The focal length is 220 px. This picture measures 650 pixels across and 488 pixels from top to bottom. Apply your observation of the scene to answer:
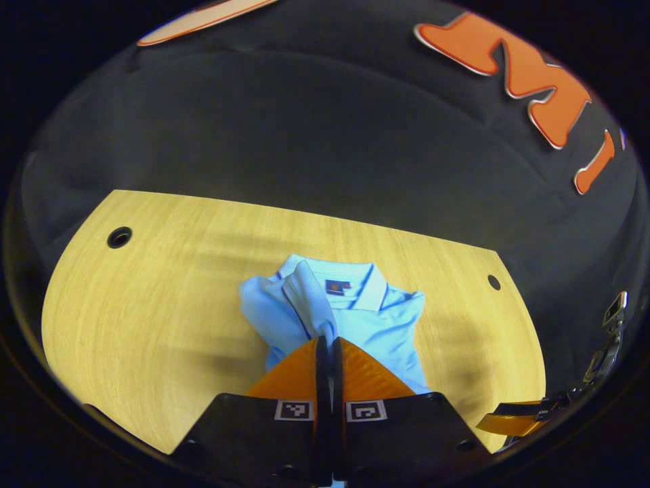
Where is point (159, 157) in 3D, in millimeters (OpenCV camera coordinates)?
(-291, -174, 268)

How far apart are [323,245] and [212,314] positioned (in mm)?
234

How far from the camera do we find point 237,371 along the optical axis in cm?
20.0

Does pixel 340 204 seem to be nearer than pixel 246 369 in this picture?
No

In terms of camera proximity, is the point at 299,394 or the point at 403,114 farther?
the point at 403,114

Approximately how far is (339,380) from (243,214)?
379 millimetres

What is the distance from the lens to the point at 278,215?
0.419 m

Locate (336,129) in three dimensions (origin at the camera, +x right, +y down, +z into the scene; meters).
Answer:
(0.014, -0.182, 0.263)

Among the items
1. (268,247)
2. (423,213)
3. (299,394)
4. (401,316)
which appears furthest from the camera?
(423,213)

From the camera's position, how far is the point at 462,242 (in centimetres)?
50.4

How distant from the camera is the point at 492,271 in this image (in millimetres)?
486

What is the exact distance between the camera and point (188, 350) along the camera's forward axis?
198mm

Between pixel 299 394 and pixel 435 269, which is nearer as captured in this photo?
pixel 299 394

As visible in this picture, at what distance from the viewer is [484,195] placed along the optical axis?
345mm

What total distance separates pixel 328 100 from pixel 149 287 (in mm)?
386

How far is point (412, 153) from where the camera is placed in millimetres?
299

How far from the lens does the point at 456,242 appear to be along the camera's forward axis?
52.7 centimetres

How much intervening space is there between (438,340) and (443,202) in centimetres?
29.7

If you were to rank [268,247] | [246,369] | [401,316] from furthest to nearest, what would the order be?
[268,247] → [401,316] → [246,369]

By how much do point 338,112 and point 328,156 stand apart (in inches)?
3.22

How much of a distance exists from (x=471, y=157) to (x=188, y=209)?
0.529 meters

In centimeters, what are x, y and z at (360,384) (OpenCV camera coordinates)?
(1.6, 7.6, 8.2)

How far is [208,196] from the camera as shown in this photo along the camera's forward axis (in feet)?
1.222
